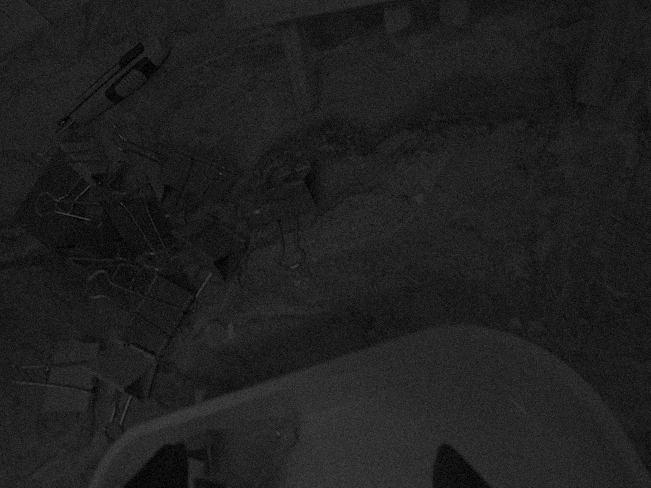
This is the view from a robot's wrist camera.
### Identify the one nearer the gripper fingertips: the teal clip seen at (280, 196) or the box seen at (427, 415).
box

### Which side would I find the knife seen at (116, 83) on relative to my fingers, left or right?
left

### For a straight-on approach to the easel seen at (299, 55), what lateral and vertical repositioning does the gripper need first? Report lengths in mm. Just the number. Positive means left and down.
9, -95

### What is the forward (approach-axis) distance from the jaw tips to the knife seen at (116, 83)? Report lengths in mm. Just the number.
355

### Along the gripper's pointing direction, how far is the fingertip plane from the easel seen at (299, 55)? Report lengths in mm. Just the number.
216

